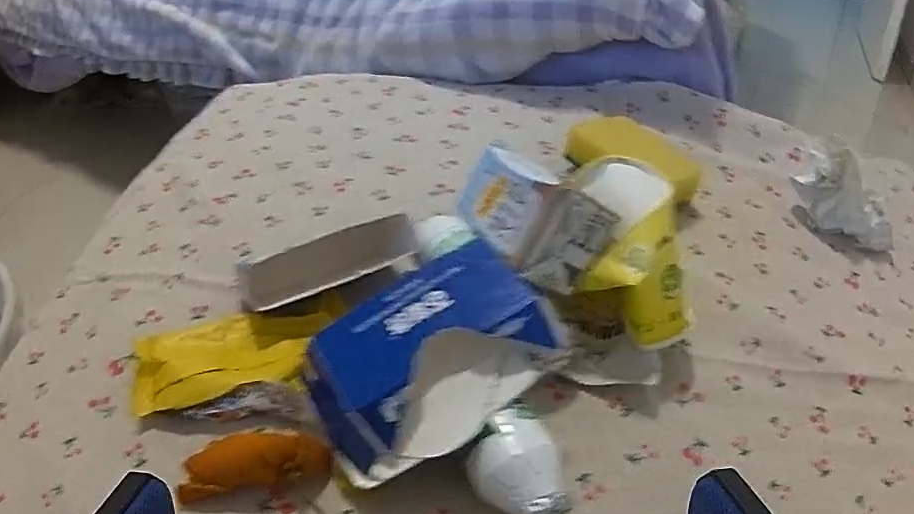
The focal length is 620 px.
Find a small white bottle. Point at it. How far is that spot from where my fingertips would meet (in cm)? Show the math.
Where the fingertips would meet: at (441, 472), depth ≈ 12.9 cm
Small white bottle: at (517, 466), depth ≈ 23.3 cm
Ahead = object depth - fingertip depth = 23.3 - 12.9 = 10.4 cm
Right of the fingertips ≈ 3.1 cm
Down from the fingertips ≈ 2.7 cm
Distance = √(ahead² + right² + down²) = √(10.4² + 3.1² + 2.7²) = 11.2 cm
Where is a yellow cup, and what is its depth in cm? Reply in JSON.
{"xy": [640, 263], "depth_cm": 26.6}
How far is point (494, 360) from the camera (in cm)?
24.9
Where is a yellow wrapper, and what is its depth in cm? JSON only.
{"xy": [211, 363], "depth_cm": 28.8}
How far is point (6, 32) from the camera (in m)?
1.02
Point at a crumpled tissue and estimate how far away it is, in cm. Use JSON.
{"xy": [842, 197], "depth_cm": 37.3}
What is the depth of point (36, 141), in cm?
118.6
